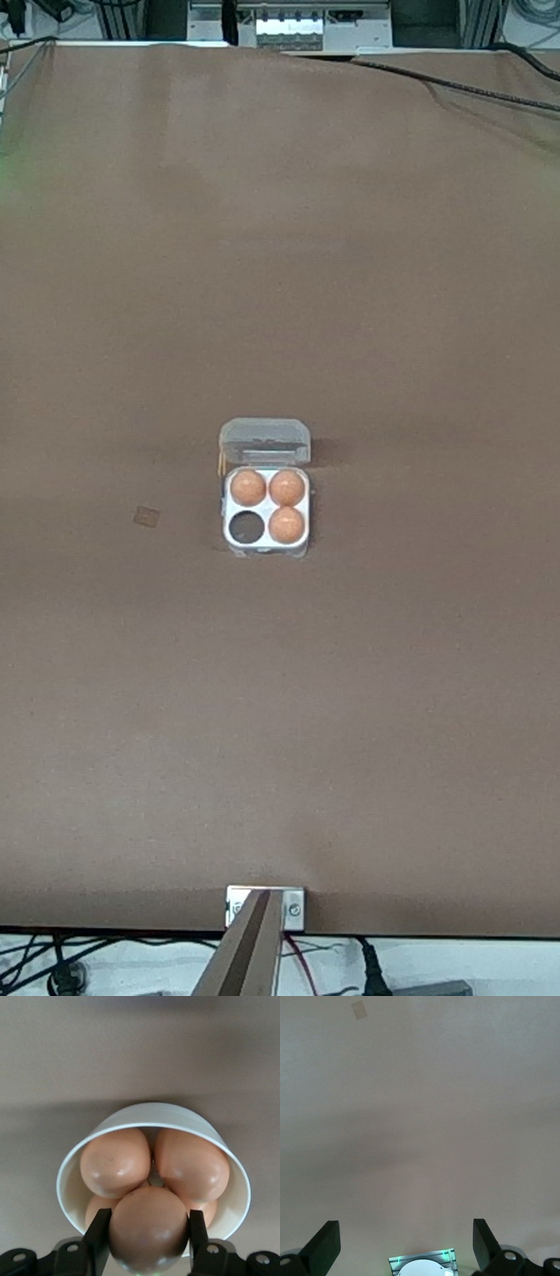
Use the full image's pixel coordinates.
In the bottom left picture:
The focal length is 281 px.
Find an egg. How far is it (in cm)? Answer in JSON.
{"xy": [148, 1230], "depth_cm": 13.1}
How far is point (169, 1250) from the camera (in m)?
0.132
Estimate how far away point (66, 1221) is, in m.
0.264
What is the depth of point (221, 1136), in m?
0.210
